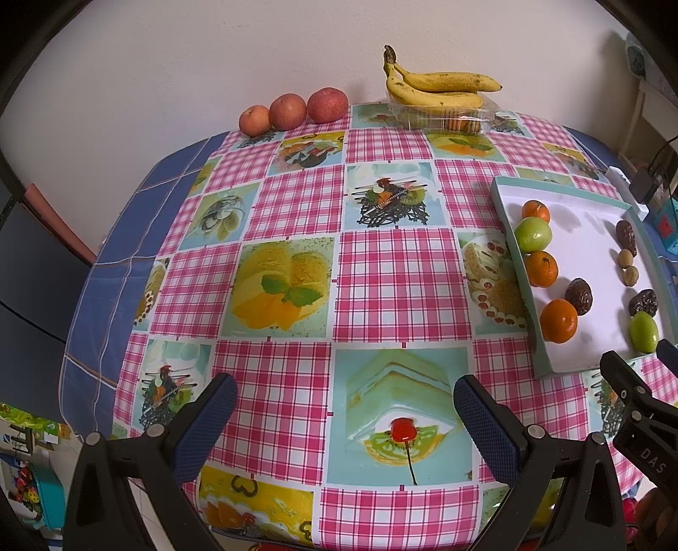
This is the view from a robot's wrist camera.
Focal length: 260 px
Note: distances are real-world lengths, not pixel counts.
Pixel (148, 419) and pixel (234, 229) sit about 26.9 centimetres from each other.
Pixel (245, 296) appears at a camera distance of 26.8 centimetres.
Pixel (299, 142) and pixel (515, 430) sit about 47.2 centimetres from each other.
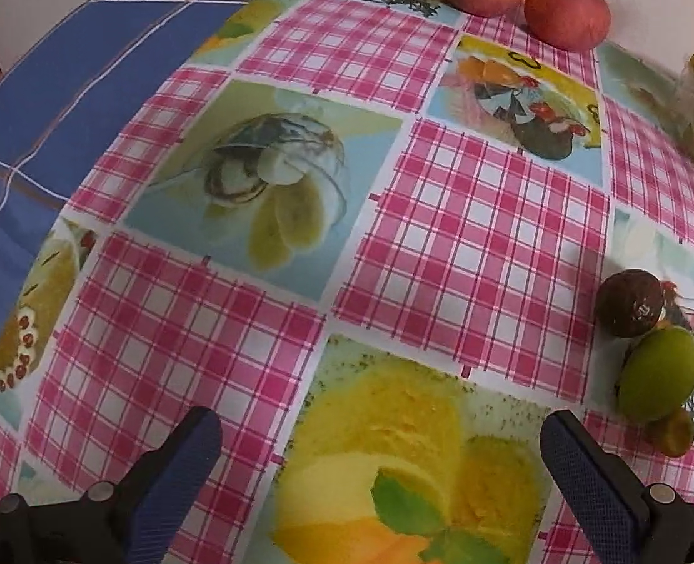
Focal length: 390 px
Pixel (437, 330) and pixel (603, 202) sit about 13.3 centimetres from each other.
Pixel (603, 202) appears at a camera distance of 18.6 centimetres.
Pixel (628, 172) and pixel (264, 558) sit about 29.7 centimetres from each other.
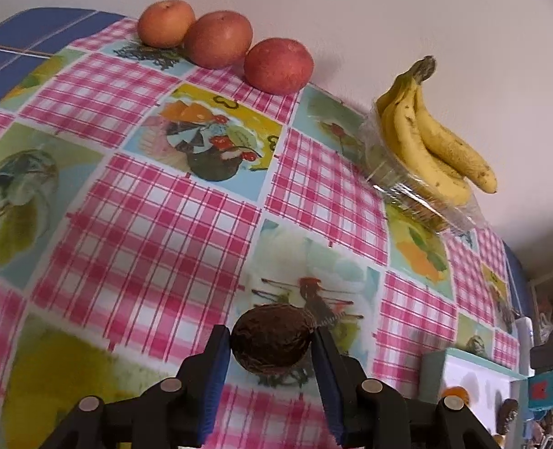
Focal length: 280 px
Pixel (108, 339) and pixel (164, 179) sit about 11.8 centimetres from each other.
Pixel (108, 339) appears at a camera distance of 12.9 centimetres.
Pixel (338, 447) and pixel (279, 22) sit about 46.9 centimetres from each other.
